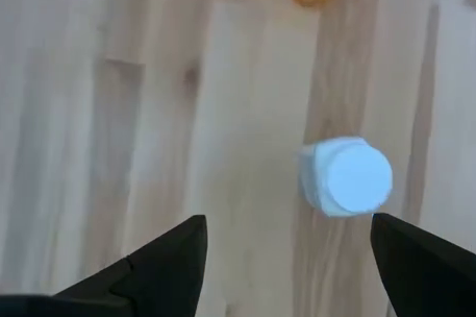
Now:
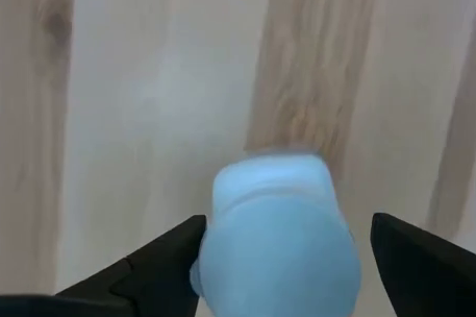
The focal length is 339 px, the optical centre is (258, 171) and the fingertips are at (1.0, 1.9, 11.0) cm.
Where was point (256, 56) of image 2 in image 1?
[308, 96]
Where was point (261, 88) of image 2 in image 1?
[311, 112]
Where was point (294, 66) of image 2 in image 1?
[328, 101]
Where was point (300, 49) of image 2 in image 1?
[331, 92]
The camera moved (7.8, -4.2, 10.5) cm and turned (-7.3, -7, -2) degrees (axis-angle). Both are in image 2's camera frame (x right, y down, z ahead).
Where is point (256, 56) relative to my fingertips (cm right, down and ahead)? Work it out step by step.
Same point in image 1: (308, 96)
Lens distortion: small
Corrected for the turn = (308, 96) rotated by (7.3, 7, 2) degrees = (358, 49)
Shift in x = 358 - 256 = 102 px
Pixels from centre = 358 - 258 = 100 px
Depth = (focal length * move right - pixels from centre * move ahead) / shift = (339 * 7.8 - 100 * 10.5) / 102 = (2644.2 - 1050) / 102 = 1594.2 / 102 = 15.6 cm
Right of the camera = (x - centre x) * depth / focal length = (256 - 258) * 15.6 / 339 = -0.1 cm
Down from the camera = (y - centre y) * depth / focal length = (56 - 171) * 15.6 / 339 = -5.3 cm
From the fingertips = (right, down, depth) - fingertips = (-0.1, -5.3, 15.6) - (1.0, 1.9, 11.0) = (-1.1, -7.2, 4.6) cm
Is that point where the fingertips would close? no
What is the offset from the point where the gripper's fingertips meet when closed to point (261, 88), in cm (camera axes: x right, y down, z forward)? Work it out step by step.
Same point in image 1: (311, 112)
Lens distortion: small
Corrected for the turn = (311, 112) rotated by (7.3, 7, 2) degrees = (360, 67)
Shift in x = 360 - 261 = 99 px
Pixels from centre = 360 - 258 = 102 px
Depth = (focal length * move right - pixels from centre * move ahead) / shift = (339 * 7.8 - 102 * 10.5) / 99 = (2644.2 - 1071) / 99 = 1573.2 / 99 = 15.9 cm
Right of the camera = (x - centre x) * depth / focal length = (261 - 258) * 15.9 / 339 = 0.1 cm
Down from the camera = (y - centre y) * depth / focal length = (88 - 171) * 15.9 / 339 = -3.9 cm
From the fingertips = (right, down, depth) - fingertips = (0.1, -3.9, 15.9) - (1.0, 1.9, 11.0) = (-0.9, -5.8, 4.9) cm
Is that point where the fingertips would close? no
